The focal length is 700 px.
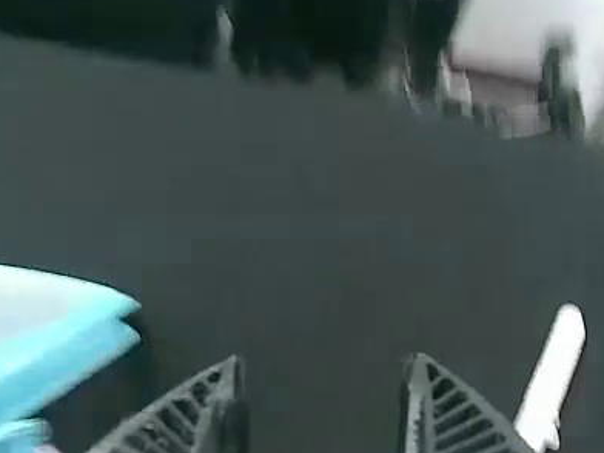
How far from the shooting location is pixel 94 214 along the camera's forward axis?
0.371 meters

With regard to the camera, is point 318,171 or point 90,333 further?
point 318,171

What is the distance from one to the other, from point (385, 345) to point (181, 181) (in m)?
0.149

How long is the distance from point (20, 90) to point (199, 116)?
110 mm

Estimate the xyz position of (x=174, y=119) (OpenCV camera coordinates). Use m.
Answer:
(-0.078, -0.065, 0.429)

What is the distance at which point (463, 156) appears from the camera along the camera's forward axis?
1.416ft

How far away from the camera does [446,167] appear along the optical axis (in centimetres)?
42.4

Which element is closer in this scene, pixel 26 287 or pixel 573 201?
pixel 26 287

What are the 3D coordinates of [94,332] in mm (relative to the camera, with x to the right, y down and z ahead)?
(-87, 45, 293)

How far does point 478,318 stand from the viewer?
35.1 centimetres

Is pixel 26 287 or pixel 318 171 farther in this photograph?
pixel 318 171

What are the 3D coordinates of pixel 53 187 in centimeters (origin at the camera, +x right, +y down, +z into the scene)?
(-13.5, -2.1, 38.2)

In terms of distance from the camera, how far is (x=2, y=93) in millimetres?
429

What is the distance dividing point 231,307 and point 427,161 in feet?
0.529

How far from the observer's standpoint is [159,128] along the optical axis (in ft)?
1.384

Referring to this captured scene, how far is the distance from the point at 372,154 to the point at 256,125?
7.3cm

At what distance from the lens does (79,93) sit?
17.16 inches

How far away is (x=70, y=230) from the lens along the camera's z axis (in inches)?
14.24

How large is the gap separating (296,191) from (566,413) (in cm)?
18.2

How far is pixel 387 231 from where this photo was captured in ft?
1.261

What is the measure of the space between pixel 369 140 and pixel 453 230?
0.083 metres
